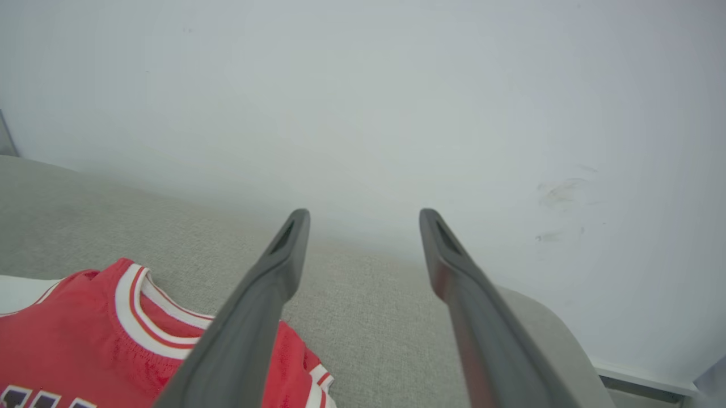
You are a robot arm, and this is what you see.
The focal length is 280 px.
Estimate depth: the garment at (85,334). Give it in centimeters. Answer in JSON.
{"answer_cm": 18.6}
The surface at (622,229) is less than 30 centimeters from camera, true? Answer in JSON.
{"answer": false}
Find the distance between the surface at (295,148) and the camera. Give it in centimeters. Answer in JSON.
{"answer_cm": 55.6}
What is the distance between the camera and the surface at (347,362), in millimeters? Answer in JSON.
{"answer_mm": 253}
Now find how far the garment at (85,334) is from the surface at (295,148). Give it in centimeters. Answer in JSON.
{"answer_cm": 42.6}
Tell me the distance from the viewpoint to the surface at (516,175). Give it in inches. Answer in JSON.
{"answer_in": 19.5}
